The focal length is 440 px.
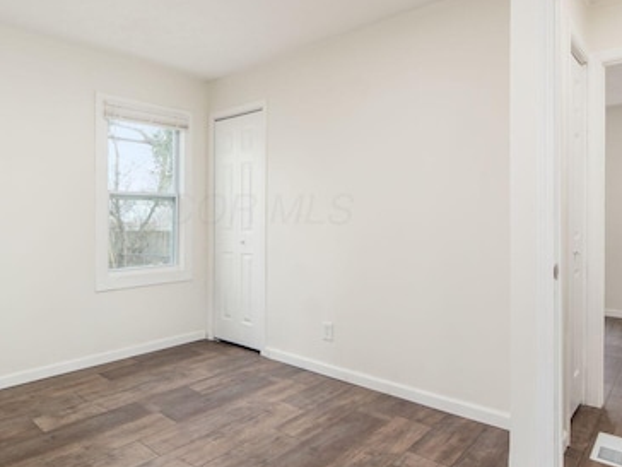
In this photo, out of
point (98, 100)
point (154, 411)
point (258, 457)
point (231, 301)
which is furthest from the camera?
point (231, 301)

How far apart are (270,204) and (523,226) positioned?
2.21m

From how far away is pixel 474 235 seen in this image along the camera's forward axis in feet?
9.24

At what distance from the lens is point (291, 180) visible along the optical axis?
144 inches

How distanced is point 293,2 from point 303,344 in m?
2.52

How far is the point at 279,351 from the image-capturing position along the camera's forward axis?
3799 millimetres

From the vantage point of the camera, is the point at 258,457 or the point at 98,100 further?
the point at 98,100

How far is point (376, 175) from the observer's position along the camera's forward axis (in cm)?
319

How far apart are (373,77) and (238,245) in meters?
1.88

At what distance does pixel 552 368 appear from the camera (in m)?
1.97

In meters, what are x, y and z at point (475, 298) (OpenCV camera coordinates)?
(0.94, 0.37, 2.83)

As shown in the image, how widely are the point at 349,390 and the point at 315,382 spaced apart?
27cm

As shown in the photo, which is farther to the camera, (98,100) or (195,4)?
(98,100)

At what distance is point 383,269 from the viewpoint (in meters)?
3.19

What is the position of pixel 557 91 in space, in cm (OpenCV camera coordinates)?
(98, -58, 195)

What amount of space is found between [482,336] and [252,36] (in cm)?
255

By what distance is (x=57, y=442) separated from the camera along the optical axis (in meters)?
2.27

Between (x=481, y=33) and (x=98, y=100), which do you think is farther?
(x=98, y=100)

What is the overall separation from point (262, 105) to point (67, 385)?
270 cm

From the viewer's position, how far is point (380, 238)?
10.5 ft

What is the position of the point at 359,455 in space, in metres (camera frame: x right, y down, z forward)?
(0.22, 1.12, 2.38)

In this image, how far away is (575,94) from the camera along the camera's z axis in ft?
9.55

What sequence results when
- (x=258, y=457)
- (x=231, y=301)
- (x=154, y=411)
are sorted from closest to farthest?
1. (x=258, y=457)
2. (x=154, y=411)
3. (x=231, y=301)
